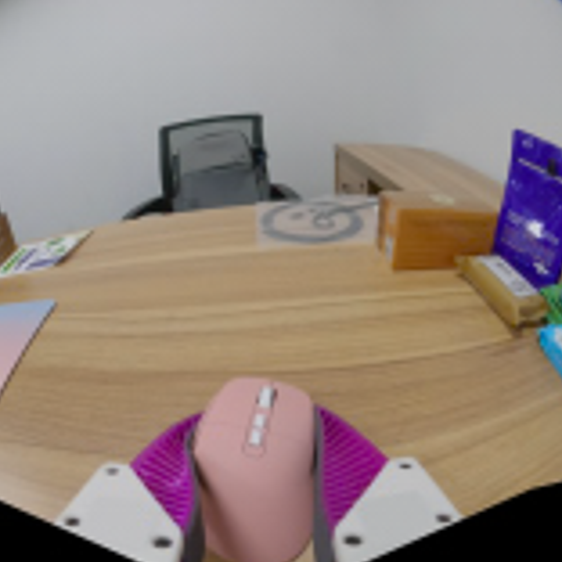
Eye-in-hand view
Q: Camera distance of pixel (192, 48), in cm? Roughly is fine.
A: approximately 121 centimeters
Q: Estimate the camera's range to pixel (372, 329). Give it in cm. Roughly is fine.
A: approximately 27 centimeters
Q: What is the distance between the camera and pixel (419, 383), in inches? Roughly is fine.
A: approximately 8 inches
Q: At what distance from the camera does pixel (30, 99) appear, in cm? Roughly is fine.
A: approximately 115 centimeters
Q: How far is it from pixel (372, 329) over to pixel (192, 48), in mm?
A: approximately 1619 millimeters
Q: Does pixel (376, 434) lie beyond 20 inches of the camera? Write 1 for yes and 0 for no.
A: 0
